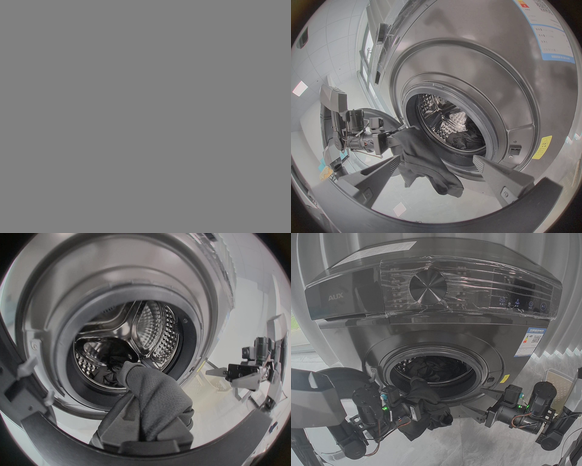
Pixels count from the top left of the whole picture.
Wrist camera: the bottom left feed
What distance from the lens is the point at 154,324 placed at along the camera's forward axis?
457 mm

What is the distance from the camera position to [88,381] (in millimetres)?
173

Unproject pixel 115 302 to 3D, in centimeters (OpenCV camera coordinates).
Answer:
(-2.9, -4.5, 6.7)

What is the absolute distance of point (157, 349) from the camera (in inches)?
20.39

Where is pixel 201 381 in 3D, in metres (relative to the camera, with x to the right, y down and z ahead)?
(0.419, 0.243, 0.486)

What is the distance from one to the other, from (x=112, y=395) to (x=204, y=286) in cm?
35.7

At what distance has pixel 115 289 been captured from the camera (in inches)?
2.38

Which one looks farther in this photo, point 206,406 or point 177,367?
point 206,406

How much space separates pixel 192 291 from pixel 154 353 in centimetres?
44.2

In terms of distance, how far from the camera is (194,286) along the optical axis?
91 millimetres

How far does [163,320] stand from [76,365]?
0.454 metres

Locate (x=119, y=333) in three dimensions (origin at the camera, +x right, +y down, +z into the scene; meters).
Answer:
(-0.124, -0.078, 0.368)

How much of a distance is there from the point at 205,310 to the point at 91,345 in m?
0.460

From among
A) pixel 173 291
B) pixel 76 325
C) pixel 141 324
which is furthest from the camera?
pixel 141 324

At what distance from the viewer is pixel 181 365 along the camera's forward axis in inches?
9.40

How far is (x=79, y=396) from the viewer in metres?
0.113

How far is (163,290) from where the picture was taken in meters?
0.078

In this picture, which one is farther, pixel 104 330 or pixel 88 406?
pixel 104 330

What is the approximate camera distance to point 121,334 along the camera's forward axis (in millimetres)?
374

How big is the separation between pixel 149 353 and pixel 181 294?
18.49 inches

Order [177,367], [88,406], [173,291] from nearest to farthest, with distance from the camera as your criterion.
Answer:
[173,291]
[88,406]
[177,367]

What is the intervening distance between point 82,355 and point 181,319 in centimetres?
43.6

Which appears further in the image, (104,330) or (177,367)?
(104,330)
